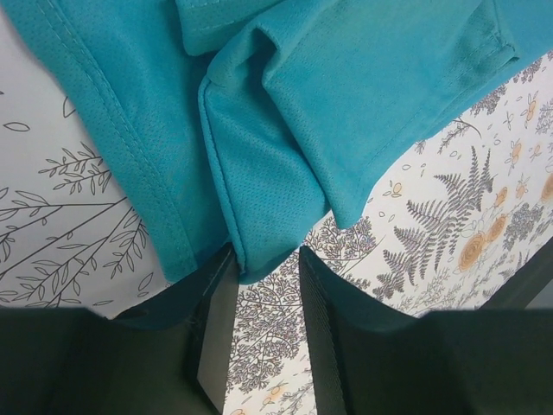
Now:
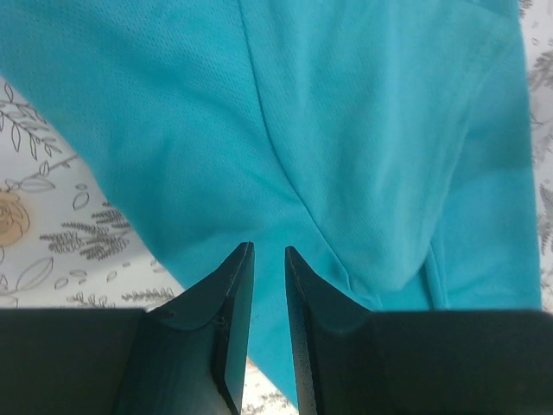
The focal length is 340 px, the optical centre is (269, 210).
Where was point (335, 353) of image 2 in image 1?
on the gripper
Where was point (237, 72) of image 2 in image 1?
out of view
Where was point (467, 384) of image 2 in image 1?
on the gripper
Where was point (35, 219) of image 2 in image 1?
out of view
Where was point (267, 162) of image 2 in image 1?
out of view
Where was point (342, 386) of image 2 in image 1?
on the gripper
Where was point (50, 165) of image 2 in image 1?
out of view
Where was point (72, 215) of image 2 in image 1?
out of view
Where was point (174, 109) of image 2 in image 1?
out of view
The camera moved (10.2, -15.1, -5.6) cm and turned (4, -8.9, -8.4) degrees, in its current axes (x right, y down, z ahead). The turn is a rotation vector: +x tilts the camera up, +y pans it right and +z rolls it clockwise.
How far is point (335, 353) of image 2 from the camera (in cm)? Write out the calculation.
Match in image 1: it moves with the camera, so can't triangulate
Depth ≈ 4.5 cm
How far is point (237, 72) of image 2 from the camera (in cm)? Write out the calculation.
Match in image 1: out of view, so can't triangulate
Depth ≈ 14.0 cm
